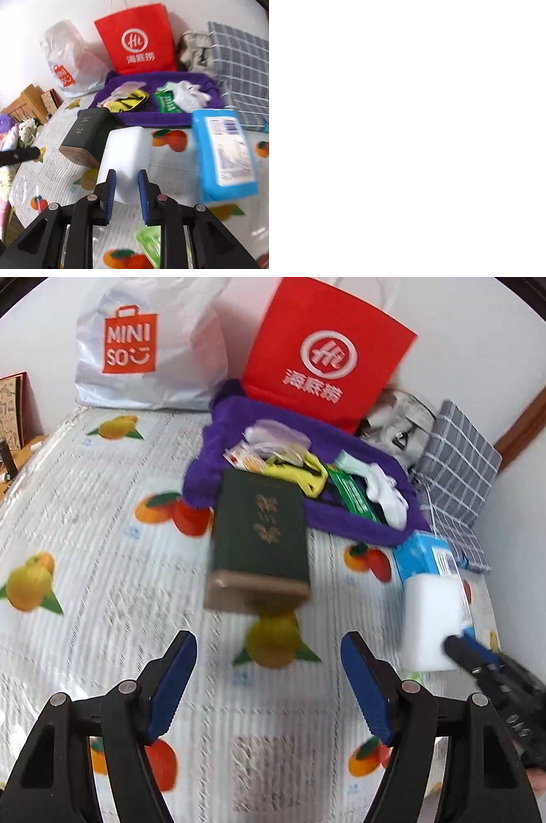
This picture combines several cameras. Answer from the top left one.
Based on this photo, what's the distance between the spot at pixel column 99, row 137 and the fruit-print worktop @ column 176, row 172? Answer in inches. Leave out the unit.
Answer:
6.2
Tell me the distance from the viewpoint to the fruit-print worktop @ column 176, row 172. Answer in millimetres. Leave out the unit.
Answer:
206
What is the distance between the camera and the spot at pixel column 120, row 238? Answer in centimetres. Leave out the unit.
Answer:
15.0
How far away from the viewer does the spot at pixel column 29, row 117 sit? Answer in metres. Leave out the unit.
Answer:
0.976
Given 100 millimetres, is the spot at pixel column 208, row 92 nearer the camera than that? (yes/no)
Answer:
No
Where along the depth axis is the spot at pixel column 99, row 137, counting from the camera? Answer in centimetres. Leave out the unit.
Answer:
24.2
